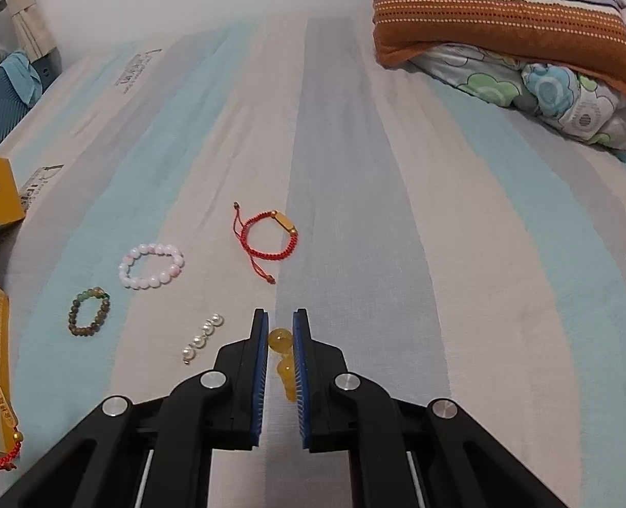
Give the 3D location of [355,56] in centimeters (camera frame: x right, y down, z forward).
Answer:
(11.8, -49.3, 67.9)

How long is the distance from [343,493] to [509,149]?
546 millimetres

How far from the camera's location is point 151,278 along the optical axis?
0.954 feet

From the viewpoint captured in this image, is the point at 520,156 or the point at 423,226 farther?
the point at 520,156

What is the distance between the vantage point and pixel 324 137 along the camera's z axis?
0.461 m

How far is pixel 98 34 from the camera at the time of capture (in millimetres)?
791

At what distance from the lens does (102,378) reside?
0.763ft

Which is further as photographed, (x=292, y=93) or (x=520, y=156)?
(x=292, y=93)

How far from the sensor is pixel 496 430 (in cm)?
20.4

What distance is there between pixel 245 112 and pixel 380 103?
0.252 m

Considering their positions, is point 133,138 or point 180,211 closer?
point 180,211

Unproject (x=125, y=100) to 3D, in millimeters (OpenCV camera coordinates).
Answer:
(-472, -393, 632)

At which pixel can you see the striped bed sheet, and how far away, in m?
[377, 241], 0.328 m

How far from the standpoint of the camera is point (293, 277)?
11.93 inches

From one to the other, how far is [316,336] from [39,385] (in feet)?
0.991

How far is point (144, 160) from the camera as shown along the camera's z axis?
1.476 ft

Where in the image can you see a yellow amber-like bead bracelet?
(279, 340)

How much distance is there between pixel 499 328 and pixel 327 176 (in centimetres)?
27.5

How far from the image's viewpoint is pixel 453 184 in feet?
1.269
